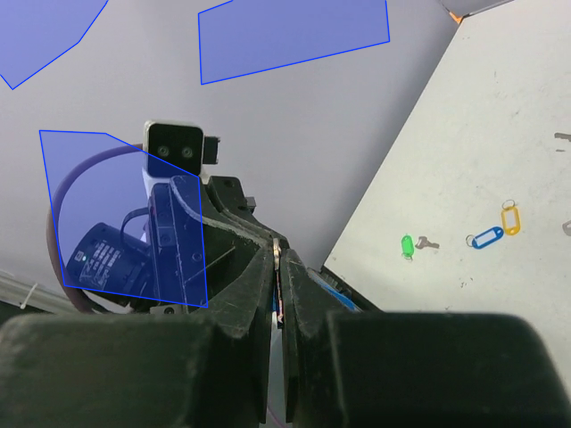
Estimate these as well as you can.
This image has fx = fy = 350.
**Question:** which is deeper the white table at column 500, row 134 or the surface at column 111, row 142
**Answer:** surface at column 111, row 142

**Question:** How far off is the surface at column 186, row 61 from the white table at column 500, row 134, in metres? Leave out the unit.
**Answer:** 0.609

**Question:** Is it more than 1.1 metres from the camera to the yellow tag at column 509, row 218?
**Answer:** nope

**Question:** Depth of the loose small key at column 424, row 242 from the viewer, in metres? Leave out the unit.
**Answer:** 0.631

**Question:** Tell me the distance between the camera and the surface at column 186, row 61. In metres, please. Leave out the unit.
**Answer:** 0.712

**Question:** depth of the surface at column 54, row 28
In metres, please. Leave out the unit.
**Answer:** 0.631

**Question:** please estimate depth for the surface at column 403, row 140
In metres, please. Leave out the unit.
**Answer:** 0.829

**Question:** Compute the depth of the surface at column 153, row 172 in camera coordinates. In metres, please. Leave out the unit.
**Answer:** 0.260

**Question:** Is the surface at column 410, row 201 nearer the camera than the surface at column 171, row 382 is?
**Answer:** nope

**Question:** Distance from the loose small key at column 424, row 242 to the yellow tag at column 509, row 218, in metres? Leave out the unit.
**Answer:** 0.149

